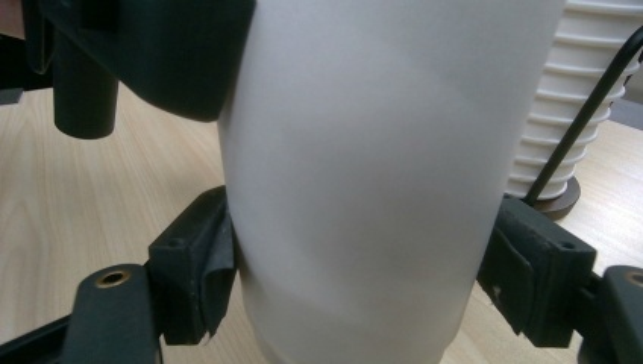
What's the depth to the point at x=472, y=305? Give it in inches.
6.6 inches
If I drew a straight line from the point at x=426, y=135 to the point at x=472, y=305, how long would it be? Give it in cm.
15.6 centimetres
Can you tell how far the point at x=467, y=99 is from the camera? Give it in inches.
1.7 inches
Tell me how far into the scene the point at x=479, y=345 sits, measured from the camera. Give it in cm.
15.2 centimetres
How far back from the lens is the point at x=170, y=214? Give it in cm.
21.7 centimetres
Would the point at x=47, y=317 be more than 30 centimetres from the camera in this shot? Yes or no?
No
